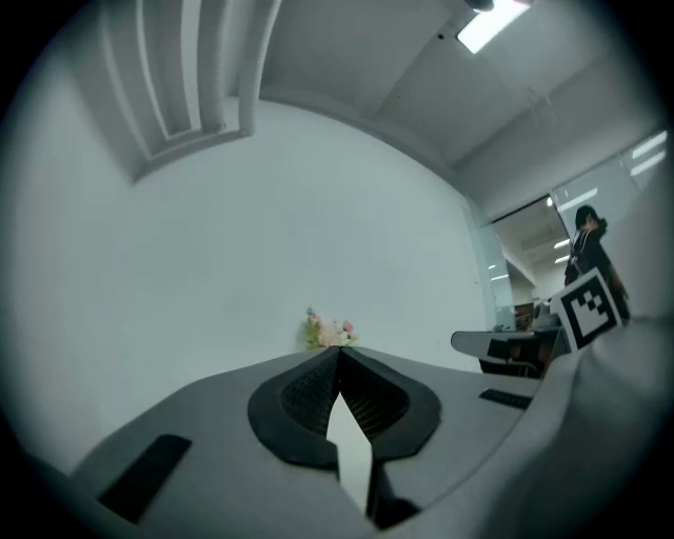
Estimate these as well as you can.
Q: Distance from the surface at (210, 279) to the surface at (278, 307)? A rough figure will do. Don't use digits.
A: twenty-six centimetres
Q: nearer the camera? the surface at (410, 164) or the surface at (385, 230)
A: the surface at (385, 230)
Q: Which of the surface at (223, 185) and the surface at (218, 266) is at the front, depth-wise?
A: the surface at (218, 266)
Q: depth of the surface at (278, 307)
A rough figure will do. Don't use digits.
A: fifty-three centimetres
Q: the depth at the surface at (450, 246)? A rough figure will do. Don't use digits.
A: one hundred six centimetres
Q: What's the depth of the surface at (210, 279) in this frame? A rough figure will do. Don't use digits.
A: forty-six centimetres
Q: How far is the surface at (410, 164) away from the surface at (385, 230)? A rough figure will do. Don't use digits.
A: ninety-one centimetres
